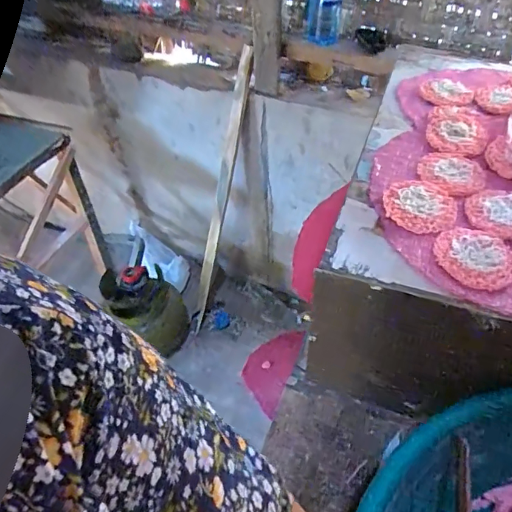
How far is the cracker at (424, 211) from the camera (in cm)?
52.0
